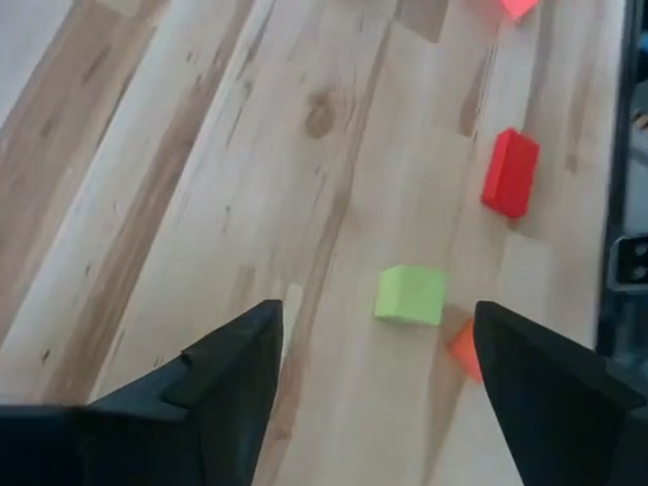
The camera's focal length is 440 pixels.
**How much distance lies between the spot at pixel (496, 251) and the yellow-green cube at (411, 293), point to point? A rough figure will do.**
9 centimetres

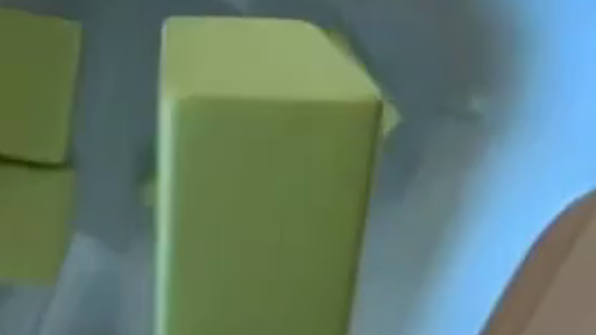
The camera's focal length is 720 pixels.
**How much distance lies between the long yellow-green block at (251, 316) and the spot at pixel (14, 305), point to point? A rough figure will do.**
15 centimetres

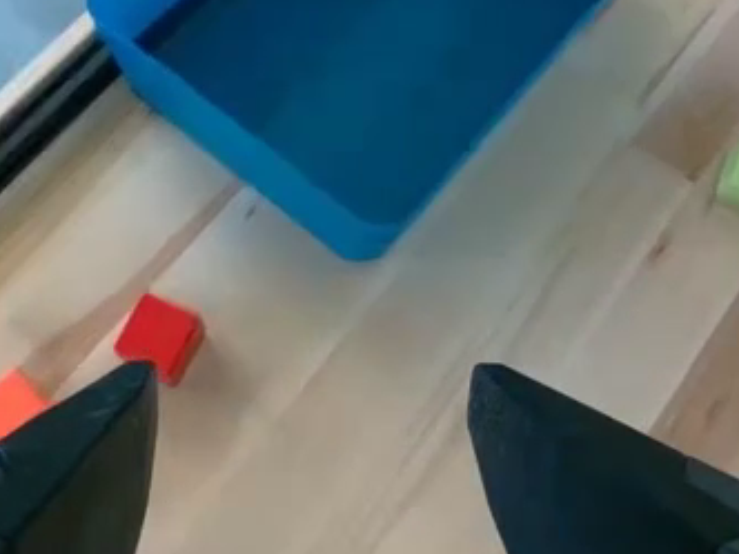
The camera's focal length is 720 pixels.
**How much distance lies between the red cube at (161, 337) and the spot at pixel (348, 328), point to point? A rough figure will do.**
9 centimetres

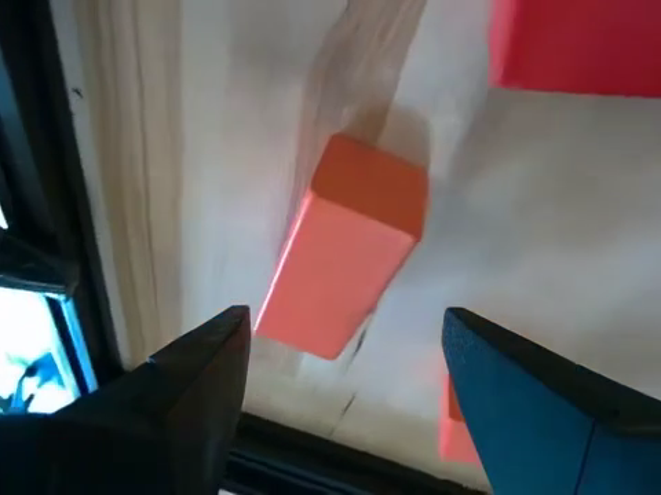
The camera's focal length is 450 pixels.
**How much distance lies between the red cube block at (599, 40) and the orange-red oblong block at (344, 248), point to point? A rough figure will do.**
6 centimetres

